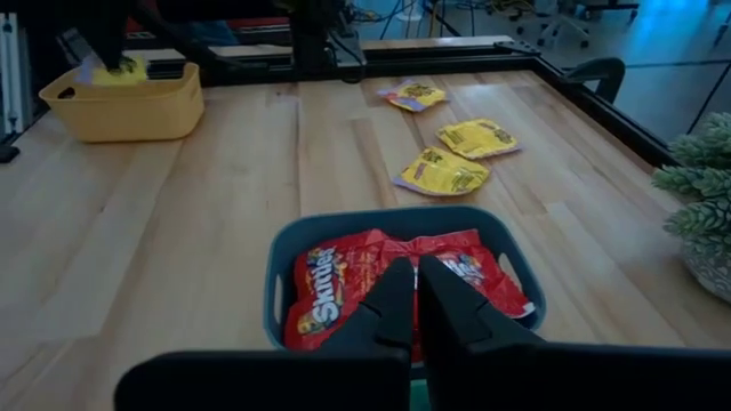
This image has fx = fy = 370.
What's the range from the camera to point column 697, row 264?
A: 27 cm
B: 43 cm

A: 27 cm

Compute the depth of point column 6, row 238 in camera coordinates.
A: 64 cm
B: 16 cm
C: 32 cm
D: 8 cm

C: 32 cm

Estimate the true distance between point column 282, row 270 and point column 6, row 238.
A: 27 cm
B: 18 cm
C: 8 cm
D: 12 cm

A: 27 cm

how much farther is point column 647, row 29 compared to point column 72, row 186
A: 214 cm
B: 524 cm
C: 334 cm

C: 334 cm

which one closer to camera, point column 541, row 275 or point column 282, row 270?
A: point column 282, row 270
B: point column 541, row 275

A: point column 282, row 270

